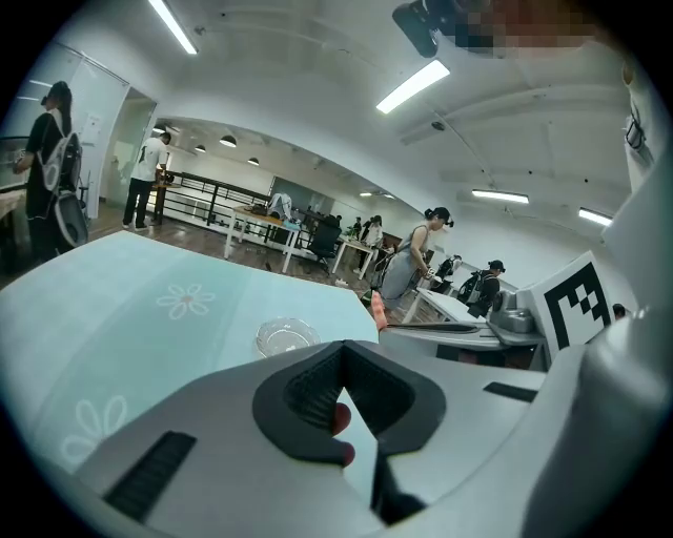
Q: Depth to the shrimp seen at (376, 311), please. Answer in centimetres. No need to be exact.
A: ~17 centimetres
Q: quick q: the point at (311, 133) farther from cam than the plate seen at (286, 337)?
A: yes
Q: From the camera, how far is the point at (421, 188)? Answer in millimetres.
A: ~3314 millimetres
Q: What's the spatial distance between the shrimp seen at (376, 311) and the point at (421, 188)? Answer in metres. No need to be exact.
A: ~4.16 metres
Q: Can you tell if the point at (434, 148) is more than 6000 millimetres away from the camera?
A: no
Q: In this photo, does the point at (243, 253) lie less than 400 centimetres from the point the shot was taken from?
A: yes
